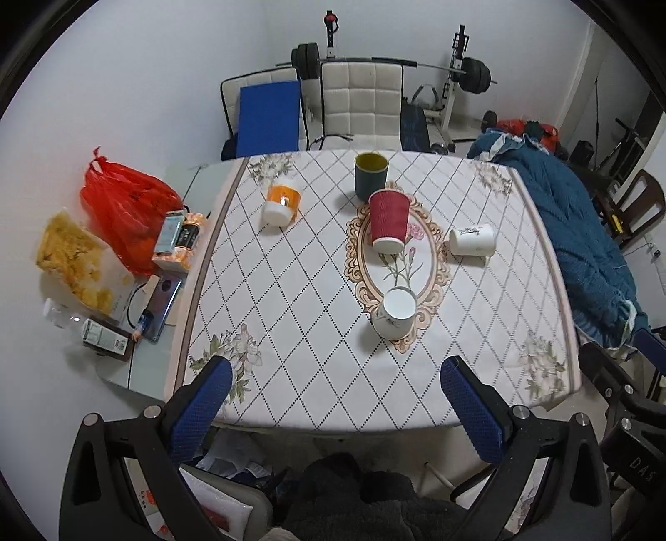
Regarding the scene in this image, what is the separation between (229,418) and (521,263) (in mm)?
685

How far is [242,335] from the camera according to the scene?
1.441 feet

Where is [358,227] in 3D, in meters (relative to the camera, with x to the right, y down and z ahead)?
(0.051, -0.115, 0.531)

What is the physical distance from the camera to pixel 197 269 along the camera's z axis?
505mm

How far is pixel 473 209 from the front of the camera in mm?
546

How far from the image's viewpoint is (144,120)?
514 millimetres

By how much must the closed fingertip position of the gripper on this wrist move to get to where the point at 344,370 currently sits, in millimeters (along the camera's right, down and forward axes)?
(16, 111, 275)

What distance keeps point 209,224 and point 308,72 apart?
1554mm

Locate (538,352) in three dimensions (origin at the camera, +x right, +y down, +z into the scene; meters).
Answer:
(0.417, 0.144, 0.382)

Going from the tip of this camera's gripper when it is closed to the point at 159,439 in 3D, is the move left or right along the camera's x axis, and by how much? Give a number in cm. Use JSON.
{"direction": "left", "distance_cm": 5.3}

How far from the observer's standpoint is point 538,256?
0.48 meters

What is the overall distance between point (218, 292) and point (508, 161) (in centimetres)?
175.6

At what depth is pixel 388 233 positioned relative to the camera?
0.45 meters

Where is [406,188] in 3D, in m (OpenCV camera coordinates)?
(0.178, -0.231, 0.580)

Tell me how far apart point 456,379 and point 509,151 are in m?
1.81

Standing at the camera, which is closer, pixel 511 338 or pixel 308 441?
pixel 511 338

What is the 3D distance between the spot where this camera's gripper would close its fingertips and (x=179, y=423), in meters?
0.09

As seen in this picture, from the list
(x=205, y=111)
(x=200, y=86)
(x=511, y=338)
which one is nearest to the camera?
(x=511, y=338)

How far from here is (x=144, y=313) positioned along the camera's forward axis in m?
0.44

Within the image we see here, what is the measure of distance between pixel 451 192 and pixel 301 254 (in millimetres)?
409

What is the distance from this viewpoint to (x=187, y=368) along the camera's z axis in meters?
0.41

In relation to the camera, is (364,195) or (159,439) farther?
(364,195)

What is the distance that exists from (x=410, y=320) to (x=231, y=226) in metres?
0.45

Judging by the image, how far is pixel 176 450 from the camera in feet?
0.19

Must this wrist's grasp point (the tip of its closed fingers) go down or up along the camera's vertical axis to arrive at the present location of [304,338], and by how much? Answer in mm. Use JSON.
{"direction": "down", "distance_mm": 64}

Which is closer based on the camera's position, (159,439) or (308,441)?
(159,439)

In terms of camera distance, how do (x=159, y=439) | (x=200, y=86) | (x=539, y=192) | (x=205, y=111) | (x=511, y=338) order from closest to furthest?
1. (x=159, y=439)
2. (x=511, y=338)
3. (x=200, y=86)
4. (x=205, y=111)
5. (x=539, y=192)
